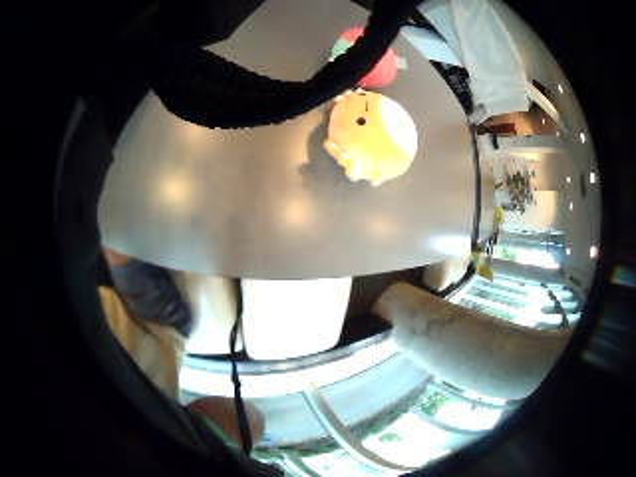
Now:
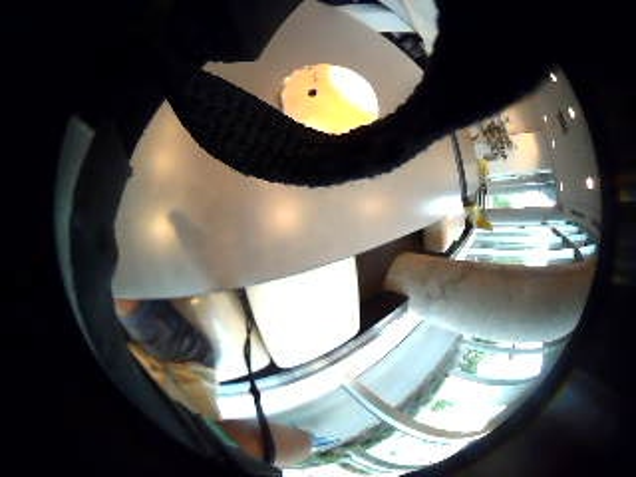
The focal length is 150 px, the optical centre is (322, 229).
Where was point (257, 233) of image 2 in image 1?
[267, 233]
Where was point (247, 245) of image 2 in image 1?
[254, 241]
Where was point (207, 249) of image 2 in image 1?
[215, 235]
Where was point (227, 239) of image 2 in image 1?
[237, 231]
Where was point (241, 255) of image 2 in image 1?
[246, 249]
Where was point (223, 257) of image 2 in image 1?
[228, 247]
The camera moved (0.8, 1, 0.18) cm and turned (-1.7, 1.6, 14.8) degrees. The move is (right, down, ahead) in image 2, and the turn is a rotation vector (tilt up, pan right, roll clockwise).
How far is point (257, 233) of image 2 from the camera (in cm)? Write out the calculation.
Same point in image 1: (267, 233)
Lens distortion: small
Corrected for the turn = (267, 233) rotated by (1.7, -1.6, -14.8) degrees = (265, 243)
Parallax in y = 243 - 233 = 10 px
Pixels from centre = 243 - 229 = 14 px
Depth = (focal length * move down - pixels from centre * move ahead) / parallax = (150 * 1 - 14 * 0.18) / 10 = (150 - 2.52) / 10 = 147.48 / 10 = 14.7 cm
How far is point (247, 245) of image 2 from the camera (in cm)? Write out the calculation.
Same point in image 1: (254, 241)
Lens distortion: small
Corrected for the turn = (254, 241) rotated by (1.7, -1.6, -14.8) degrees = (254, 254)
Parallax in y = 254 - 245 = 9 px, too small to triangulate
Depth: about 14.0 cm
